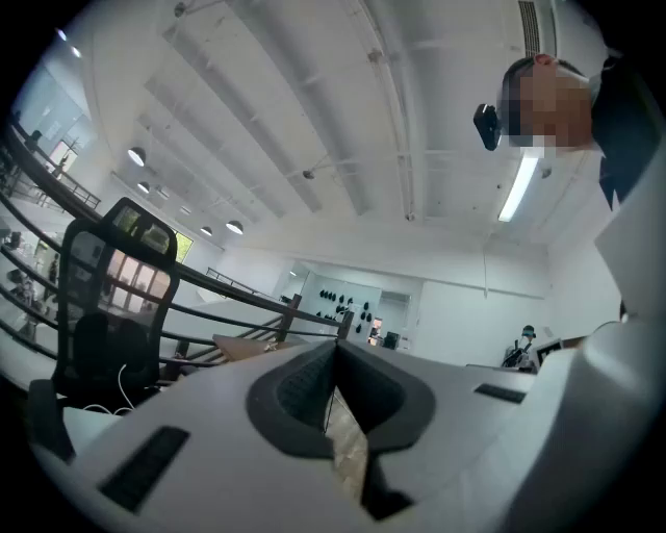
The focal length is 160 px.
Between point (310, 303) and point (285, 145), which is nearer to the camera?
point (285, 145)

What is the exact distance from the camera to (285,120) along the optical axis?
7.157ft

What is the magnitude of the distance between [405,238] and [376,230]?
0.680 meters

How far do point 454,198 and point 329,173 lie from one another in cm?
249.2

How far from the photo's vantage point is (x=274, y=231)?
5045 mm

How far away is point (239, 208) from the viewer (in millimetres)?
4934

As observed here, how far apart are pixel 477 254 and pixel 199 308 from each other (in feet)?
15.347

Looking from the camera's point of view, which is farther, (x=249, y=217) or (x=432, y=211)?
(x=249, y=217)

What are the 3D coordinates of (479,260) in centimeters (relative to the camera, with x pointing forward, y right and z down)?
(214.5, 255.2, -2.7)

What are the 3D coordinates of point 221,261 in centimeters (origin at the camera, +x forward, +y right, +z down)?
(634.3, -524.2, -2.3)

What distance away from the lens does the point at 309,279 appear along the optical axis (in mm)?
5608

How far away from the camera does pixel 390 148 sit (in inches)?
83.58

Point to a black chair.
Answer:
(104,301)

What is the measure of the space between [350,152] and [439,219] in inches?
84.35

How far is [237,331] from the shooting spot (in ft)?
7.937

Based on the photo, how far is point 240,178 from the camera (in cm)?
369.4

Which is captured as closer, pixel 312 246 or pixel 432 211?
pixel 432 211

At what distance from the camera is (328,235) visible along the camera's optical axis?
12.832ft
